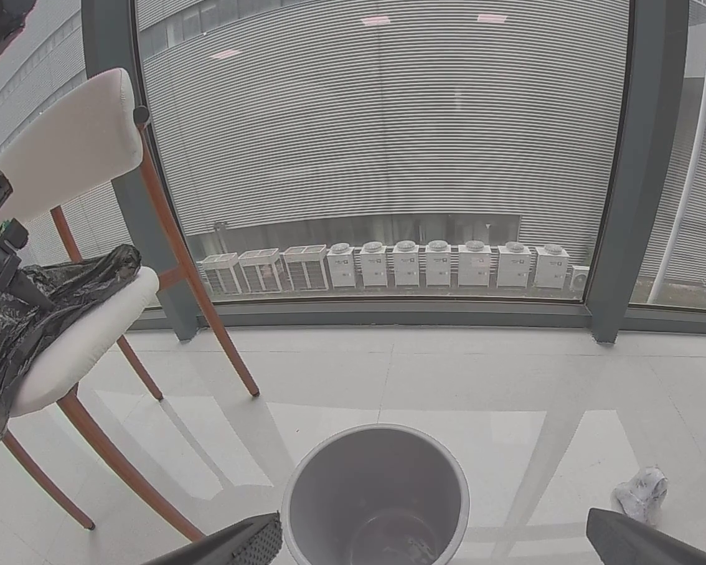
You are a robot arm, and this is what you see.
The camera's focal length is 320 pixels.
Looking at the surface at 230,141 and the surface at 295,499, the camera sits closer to the surface at 295,499.
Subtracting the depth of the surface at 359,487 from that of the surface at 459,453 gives four inches.
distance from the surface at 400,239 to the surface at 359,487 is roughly eighteen inches
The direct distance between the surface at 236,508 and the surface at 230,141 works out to twenty-five inches.
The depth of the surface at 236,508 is fourteen inches.
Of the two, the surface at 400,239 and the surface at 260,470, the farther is the surface at 400,239.
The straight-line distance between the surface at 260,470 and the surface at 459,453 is eleven inches.
